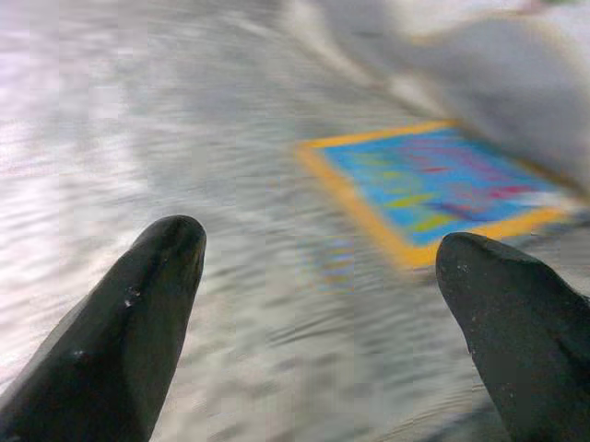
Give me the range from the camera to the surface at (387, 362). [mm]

181 millimetres

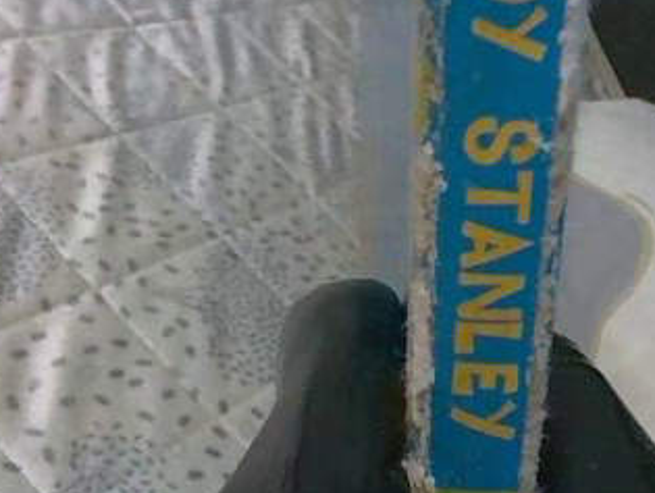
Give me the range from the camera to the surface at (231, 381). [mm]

479 millimetres

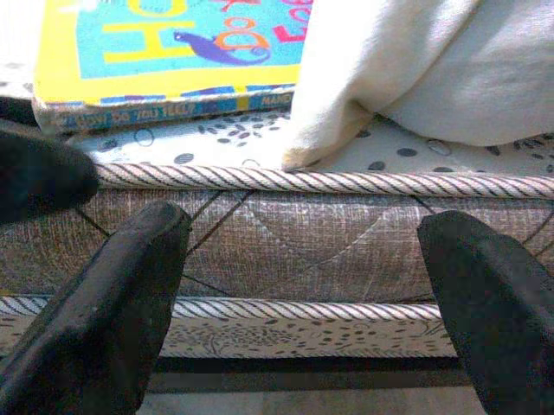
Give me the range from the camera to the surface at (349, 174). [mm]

139 millimetres

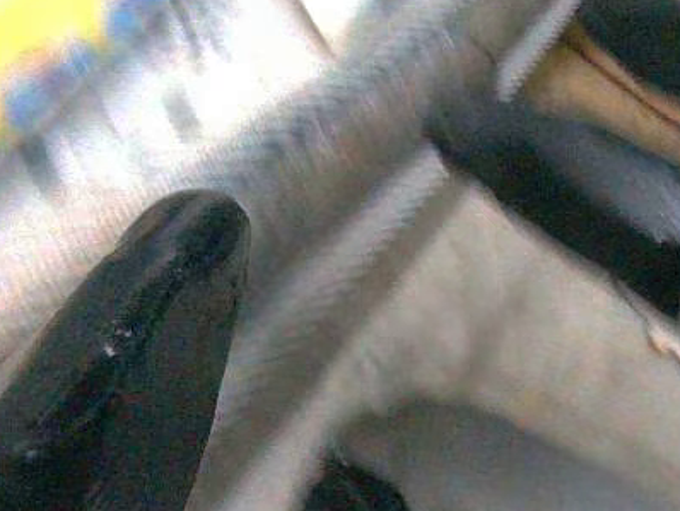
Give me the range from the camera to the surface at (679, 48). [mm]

168 millimetres

